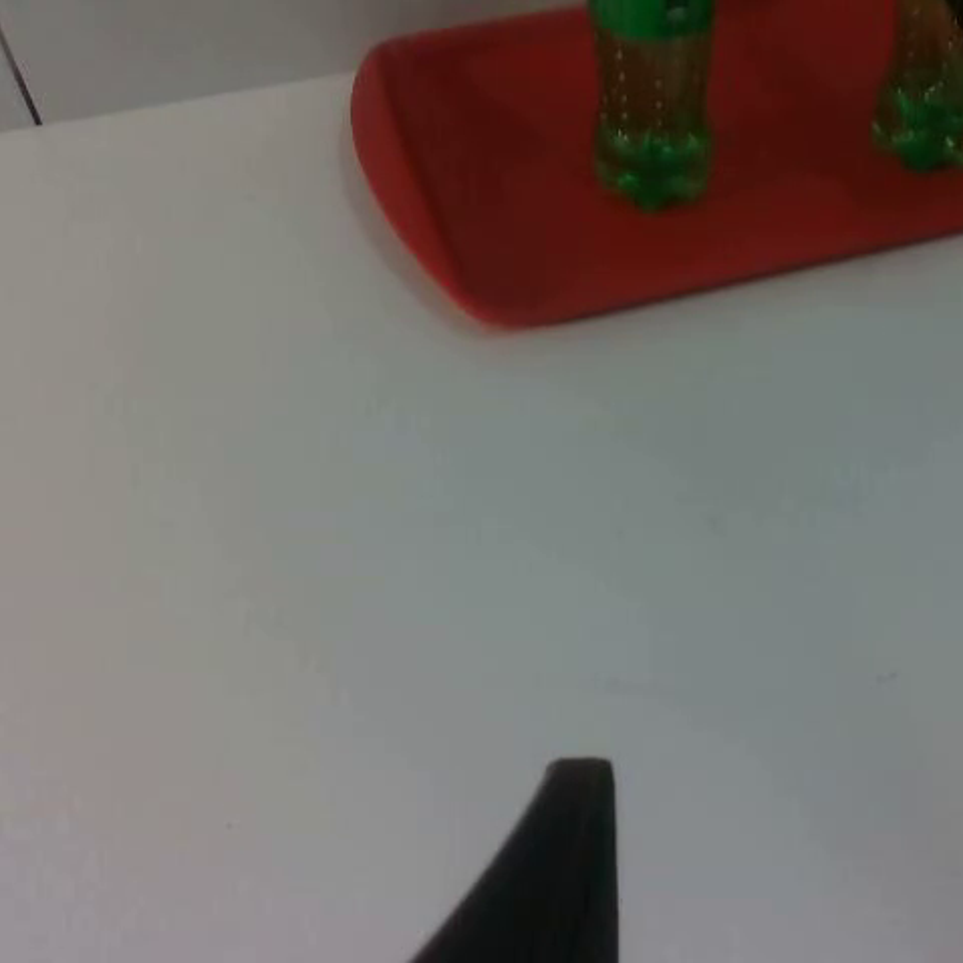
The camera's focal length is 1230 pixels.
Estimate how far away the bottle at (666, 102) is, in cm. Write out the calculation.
Actual size ~ 5.2 cm
Edge pixels: (599, 102), (706, 102)
Size in the image = 706 - 599 = 107 px
Depth = focal length * actual size / size in the image = 1230 * 5.2 / 107 = 59.8 cm
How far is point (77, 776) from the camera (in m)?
0.433
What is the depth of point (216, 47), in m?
0.681
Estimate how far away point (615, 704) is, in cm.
45.4
